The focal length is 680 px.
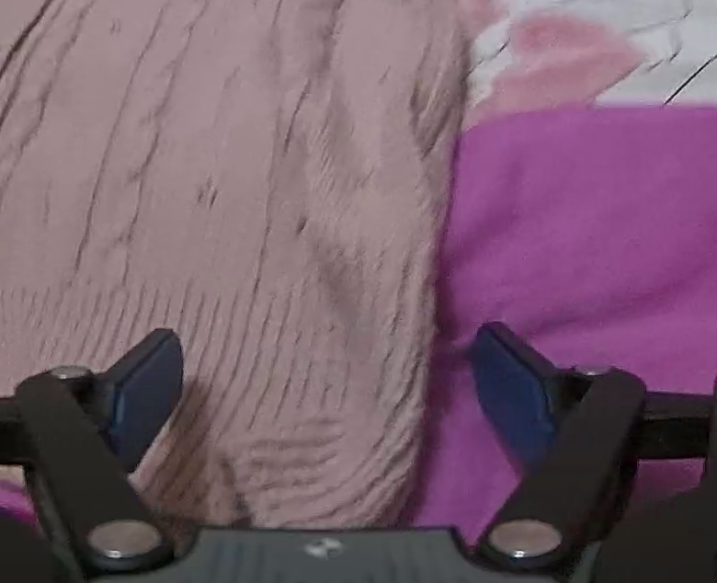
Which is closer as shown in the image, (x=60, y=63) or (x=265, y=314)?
(x=265, y=314)

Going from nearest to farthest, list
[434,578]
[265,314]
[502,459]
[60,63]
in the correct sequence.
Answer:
[434,578]
[502,459]
[265,314]
[60,63]

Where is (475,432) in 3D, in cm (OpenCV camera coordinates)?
(2.8, 3.4, 15.9)

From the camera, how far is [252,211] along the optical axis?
0.199 metres

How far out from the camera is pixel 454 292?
0.177m

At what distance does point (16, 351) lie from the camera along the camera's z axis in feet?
0.638

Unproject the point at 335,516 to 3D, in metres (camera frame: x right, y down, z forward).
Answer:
(-0.004, 0.050, 0.145)

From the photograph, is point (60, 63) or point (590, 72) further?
point (60, 63)

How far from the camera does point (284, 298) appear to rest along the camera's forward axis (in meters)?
0.181

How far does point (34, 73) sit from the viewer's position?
10.27 inches

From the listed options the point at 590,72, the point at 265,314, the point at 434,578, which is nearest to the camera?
the point at 434,578

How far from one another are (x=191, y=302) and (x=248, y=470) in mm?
53

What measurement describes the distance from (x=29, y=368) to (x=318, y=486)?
0.098 m

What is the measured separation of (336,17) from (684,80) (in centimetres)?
12.9

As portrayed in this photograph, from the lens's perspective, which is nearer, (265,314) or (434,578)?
(434,578)

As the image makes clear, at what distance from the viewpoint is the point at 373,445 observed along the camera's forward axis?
0.506 ft

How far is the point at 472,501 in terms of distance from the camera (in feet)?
0.494

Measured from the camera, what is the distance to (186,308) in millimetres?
188

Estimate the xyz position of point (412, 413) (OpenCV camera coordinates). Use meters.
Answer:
(0.012, 0.028, 0.155)

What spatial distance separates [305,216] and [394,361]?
0.055m

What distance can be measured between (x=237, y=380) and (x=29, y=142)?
0.463ft

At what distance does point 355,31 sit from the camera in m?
0.235

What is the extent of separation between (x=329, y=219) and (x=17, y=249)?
0.113 m
